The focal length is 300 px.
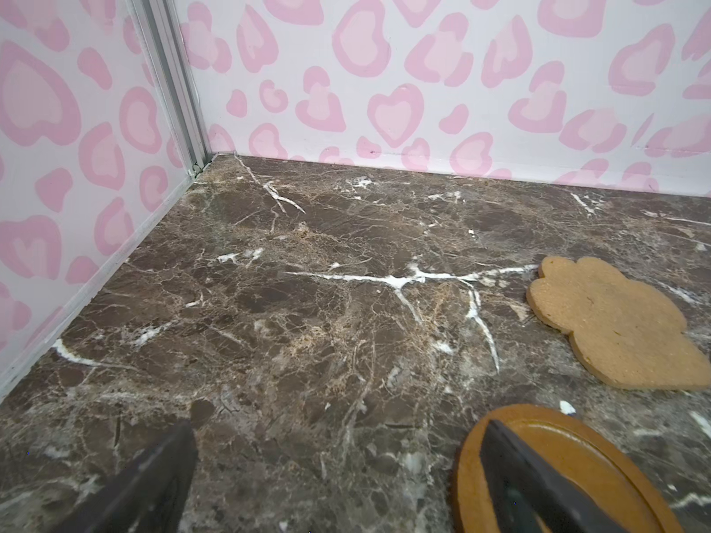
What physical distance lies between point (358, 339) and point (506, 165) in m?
0.351

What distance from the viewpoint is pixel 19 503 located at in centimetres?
14.7

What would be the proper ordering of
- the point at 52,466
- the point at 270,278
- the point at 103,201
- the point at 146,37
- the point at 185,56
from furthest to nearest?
the point at 185,56 > the point at 146,37 > the point at 103,201 > the point at 270,278 > the point at 52,466

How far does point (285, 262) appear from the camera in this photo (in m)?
0.281

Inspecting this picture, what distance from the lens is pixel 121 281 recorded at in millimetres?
252

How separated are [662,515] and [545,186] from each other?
0.336 metres

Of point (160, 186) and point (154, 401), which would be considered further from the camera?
point (160, 186)

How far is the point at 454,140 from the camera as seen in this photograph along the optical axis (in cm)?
42.2

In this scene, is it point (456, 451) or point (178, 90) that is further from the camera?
point (178, 90)

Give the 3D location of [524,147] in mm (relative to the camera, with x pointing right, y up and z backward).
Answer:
(227, 151, -421)

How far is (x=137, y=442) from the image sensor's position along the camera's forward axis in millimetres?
171

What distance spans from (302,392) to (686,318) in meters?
0.321

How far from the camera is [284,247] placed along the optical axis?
11.62 inches

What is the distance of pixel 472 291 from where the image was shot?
0.893 feet

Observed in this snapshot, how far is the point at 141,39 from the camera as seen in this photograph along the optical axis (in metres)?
0.337

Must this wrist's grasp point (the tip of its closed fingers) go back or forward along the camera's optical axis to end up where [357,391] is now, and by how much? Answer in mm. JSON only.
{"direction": "forward", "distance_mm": 109}

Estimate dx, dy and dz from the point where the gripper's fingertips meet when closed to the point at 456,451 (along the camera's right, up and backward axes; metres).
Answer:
(0.067, -0.052, -0.089)

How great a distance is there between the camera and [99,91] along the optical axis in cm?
29.4

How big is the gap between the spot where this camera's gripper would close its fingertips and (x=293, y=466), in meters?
0.100

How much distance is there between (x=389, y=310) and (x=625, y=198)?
0.358 metres

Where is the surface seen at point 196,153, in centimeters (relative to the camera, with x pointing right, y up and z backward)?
(-24.0, 16.0, -43.5)

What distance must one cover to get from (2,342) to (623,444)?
464 mm

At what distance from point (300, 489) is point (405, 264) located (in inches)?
7.45

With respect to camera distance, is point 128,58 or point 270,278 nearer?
point 270,278

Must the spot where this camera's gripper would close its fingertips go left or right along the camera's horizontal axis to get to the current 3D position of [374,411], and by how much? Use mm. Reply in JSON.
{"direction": "right", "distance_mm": 19}

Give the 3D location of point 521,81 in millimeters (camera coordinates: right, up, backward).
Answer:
(198, 208, -373)

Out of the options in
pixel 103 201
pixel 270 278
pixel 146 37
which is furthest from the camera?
pixel 146 37
